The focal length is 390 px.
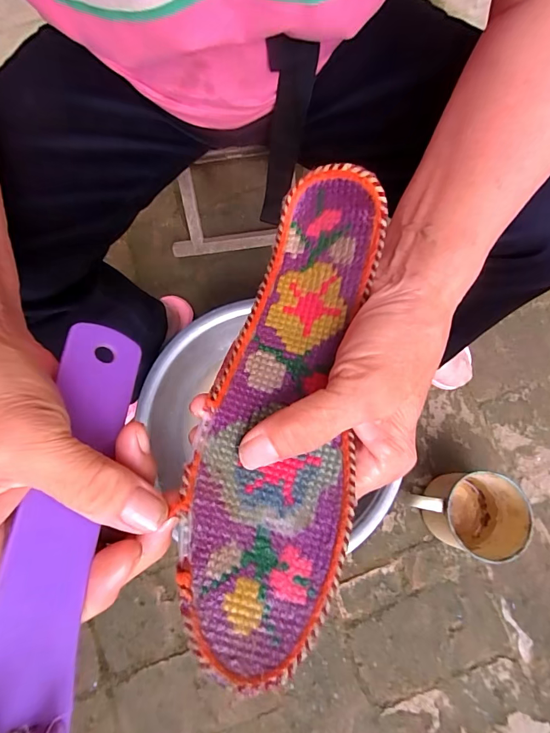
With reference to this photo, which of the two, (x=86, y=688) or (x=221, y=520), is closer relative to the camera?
(x=221, y=520)

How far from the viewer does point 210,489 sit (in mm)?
175

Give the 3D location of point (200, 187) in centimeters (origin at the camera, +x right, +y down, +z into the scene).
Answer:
(-14.2, -34.2, 74.8)

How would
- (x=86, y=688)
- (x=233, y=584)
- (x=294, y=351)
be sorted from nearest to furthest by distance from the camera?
(x=233, y=584)
(x=294, y=351)
(x=86, y=688)

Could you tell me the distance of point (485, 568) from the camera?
1.979 ft

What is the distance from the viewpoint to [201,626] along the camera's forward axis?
6.20 inches

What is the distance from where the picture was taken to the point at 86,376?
0.189m

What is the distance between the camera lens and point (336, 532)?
0.574 ft

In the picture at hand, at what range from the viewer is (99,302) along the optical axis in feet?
1.278

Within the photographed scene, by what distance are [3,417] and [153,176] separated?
328mm

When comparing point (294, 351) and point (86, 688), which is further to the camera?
point (86, 688)

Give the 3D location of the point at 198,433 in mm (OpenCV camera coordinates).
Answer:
(-35, 31, 179)

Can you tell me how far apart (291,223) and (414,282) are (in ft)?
0.242

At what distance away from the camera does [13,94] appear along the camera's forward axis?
0.305 metres

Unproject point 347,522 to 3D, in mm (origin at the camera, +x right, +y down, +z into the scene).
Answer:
(32, 70, 175)

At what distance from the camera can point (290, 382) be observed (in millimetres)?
195

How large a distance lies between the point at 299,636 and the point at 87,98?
42.3 cm

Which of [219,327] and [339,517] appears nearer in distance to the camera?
[339,517]

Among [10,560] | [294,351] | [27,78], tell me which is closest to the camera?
[10,560]

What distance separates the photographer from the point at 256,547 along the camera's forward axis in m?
0.173

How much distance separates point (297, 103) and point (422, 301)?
28.2 cm

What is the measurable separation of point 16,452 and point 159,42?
0.921 ft

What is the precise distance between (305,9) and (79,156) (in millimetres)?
207
